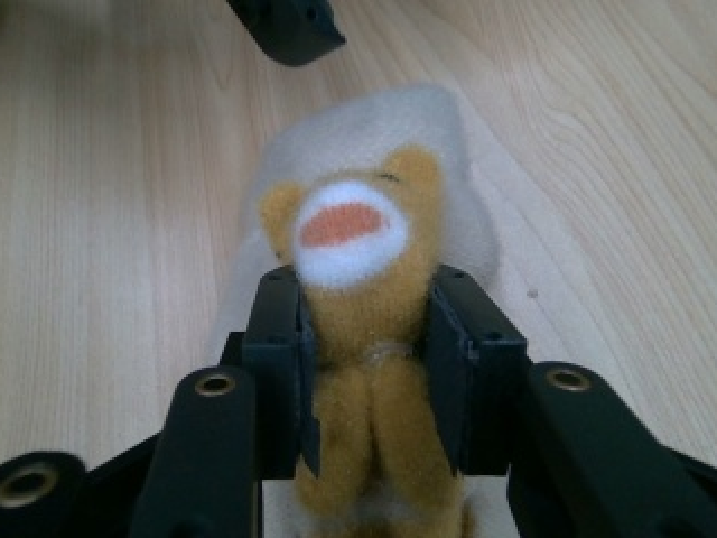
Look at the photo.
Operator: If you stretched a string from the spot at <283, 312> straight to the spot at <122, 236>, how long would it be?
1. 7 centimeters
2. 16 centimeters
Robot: 2
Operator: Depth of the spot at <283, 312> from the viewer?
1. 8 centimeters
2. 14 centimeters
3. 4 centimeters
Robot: 1
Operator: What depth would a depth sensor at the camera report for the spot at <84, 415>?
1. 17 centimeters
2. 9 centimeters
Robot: 1
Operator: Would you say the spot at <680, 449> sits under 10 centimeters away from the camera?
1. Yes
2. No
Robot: 2
